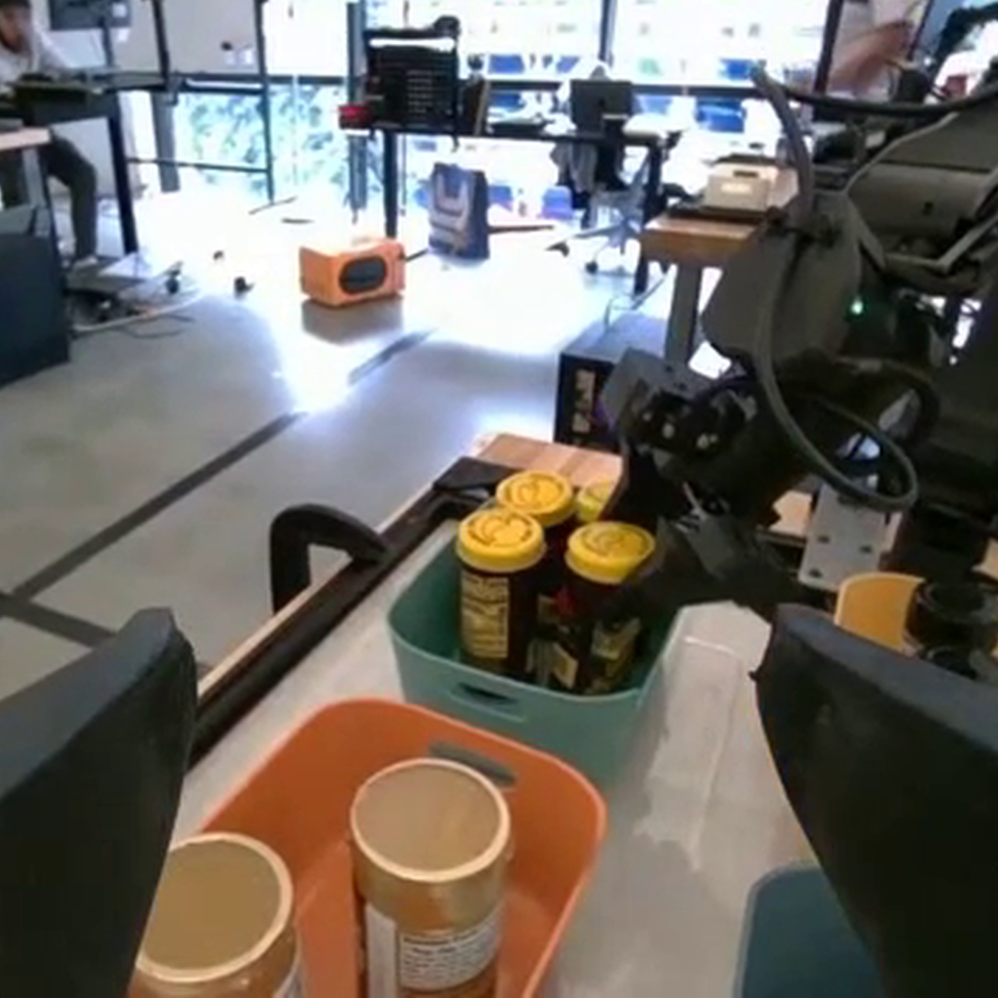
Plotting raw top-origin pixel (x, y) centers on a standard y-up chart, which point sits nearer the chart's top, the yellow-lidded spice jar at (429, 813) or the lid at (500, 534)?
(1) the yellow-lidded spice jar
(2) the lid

1

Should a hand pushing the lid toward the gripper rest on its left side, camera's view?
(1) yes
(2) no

2

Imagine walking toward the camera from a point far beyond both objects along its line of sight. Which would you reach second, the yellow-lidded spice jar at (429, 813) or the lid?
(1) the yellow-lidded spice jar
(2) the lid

1

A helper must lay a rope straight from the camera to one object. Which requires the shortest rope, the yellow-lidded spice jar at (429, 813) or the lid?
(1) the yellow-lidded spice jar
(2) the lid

1

